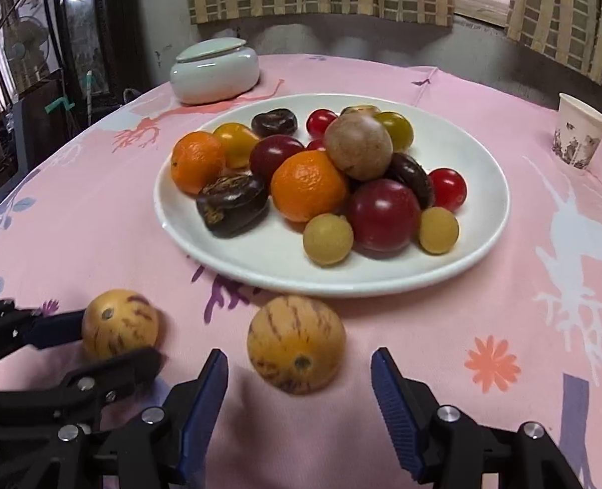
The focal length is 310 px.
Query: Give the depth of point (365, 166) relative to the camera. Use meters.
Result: 0.155 meters
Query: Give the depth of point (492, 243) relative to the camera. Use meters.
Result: 0.137 meters
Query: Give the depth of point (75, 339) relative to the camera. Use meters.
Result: 0.133 meters
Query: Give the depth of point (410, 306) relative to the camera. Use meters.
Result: 0.156 meters
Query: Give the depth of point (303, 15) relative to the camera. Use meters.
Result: 0.843 meters
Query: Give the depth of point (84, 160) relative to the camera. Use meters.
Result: 0.316 meters
